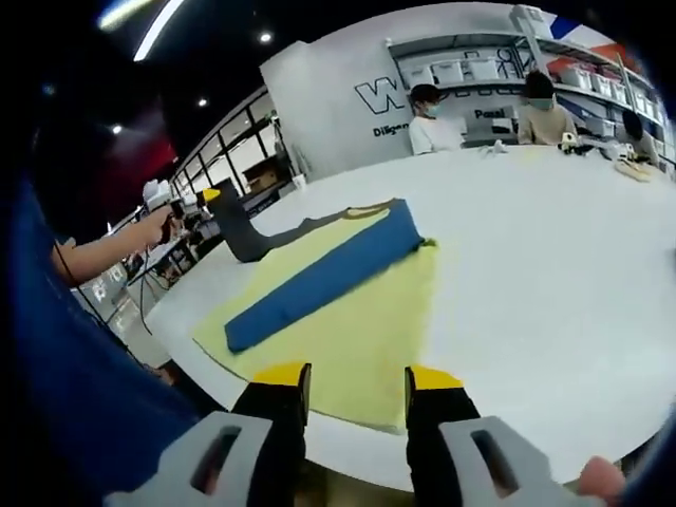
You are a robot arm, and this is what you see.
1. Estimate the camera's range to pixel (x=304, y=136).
Looking through the camera, pixel (x=304, y=136) is about 9 feet away.
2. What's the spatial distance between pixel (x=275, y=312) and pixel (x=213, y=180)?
The real-world distance between pixel (x=275, y=312) and pixel (x=213, y=180) is approximately 18 feet.
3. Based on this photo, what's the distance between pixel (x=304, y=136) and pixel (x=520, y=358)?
A string stretched from pixel (x=304, y=136) to pixel (x=520, y=358) would measure 11 feet.
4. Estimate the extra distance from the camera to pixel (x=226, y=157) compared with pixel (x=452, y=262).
Measured from the camera, pixel (x=226, y=157) sits behind pixel (x=452, y=262) by 12 feet.
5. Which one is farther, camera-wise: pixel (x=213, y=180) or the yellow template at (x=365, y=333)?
Of pixel (x=213, y=180) and the yellow template at (x=365, y=333), the one farther from the camera is pixel (x=213, y=180).
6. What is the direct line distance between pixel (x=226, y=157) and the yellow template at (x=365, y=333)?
As the crow flies, pixel (x=226, y=157) to the yellow template at (x=365, y=333) is 17 feet.
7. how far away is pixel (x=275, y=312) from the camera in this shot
In this image, the depth of pixel (x=275, y=312) is roughly 1 foot.
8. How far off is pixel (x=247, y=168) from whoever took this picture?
The depth of pixel (x=247, y=168) is 13 feet.
